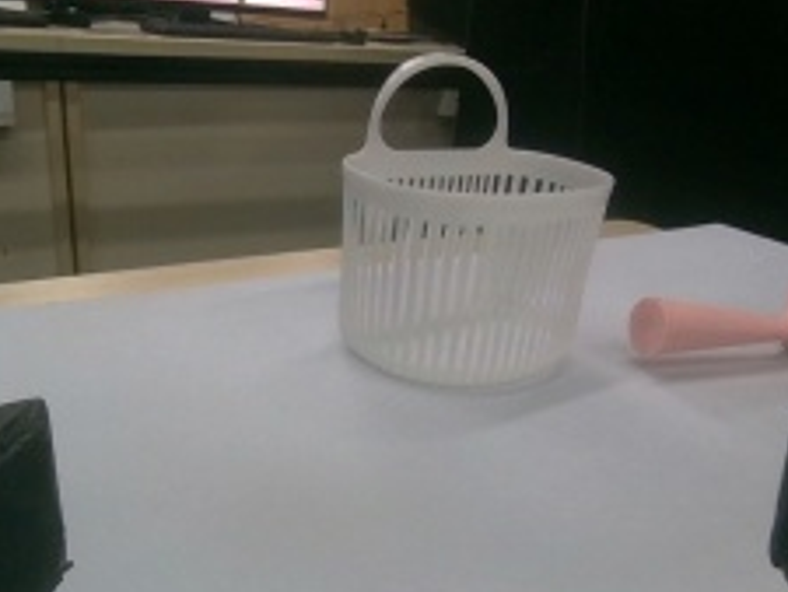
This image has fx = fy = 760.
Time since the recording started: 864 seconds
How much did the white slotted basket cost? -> I can't tell its price from the photo.
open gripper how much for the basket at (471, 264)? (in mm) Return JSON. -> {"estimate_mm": 119}
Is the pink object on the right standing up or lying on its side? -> It's lying on its side.
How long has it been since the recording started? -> 864 seconds
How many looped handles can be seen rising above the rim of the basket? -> Just one.
